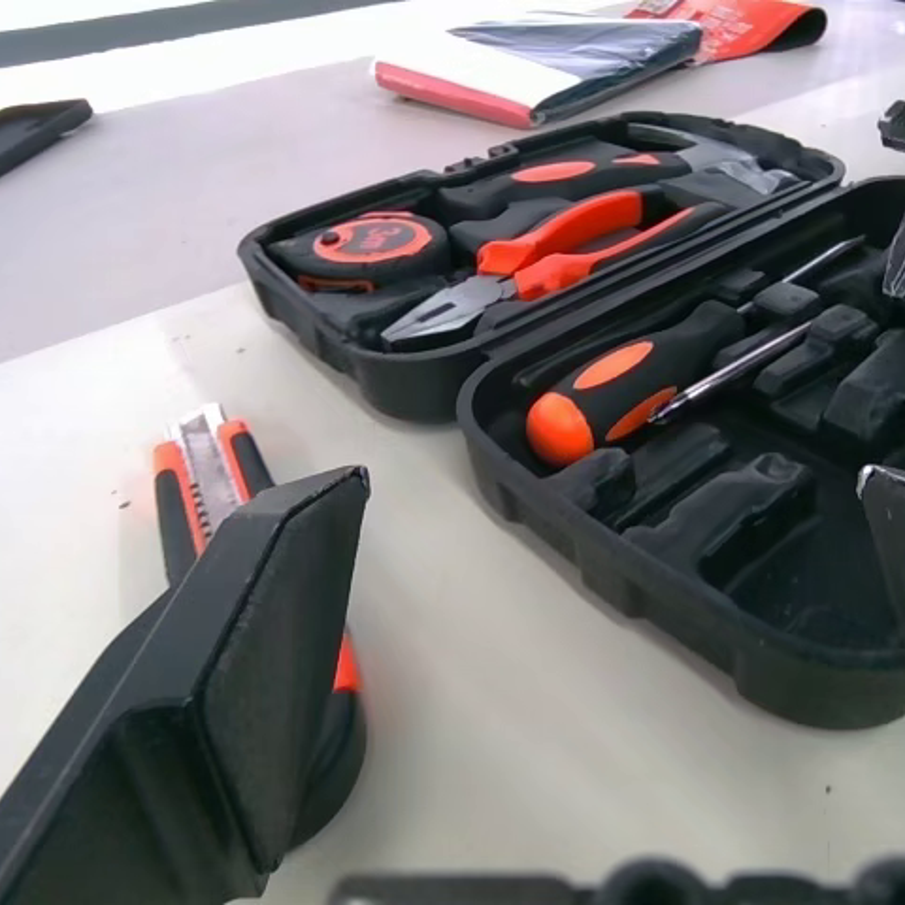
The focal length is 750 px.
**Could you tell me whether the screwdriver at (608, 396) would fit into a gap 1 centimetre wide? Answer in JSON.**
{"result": false}

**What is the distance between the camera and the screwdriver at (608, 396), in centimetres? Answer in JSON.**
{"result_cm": 20.6}

